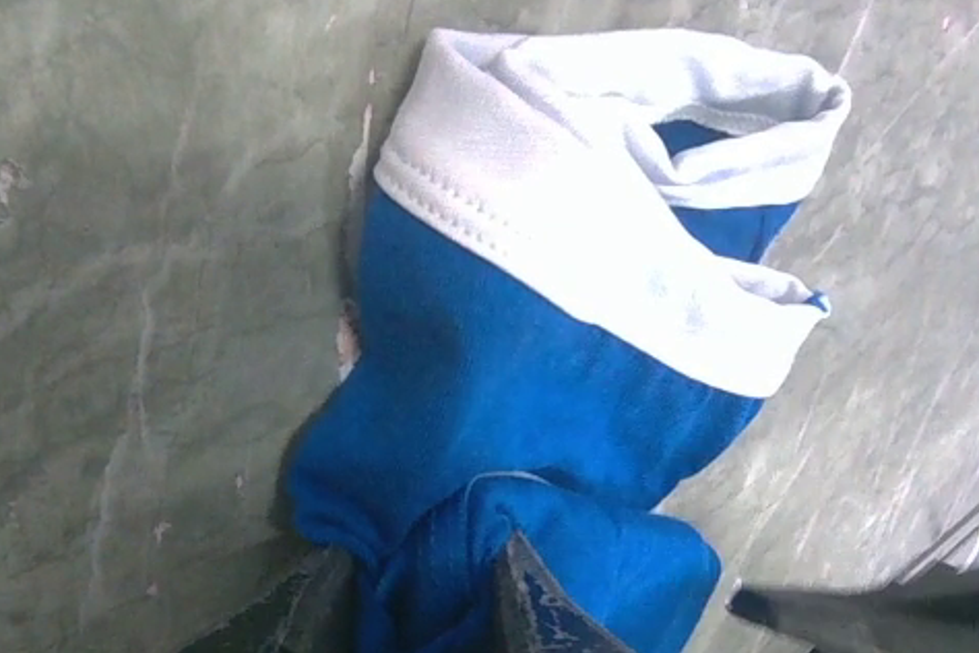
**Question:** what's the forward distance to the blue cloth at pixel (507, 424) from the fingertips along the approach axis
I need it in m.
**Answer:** 0.008 meters

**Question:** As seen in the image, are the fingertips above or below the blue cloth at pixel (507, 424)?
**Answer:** below

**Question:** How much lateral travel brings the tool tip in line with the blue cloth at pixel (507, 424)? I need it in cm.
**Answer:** right 1.4 centimeters

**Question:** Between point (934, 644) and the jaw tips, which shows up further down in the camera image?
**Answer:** point (934, 644)

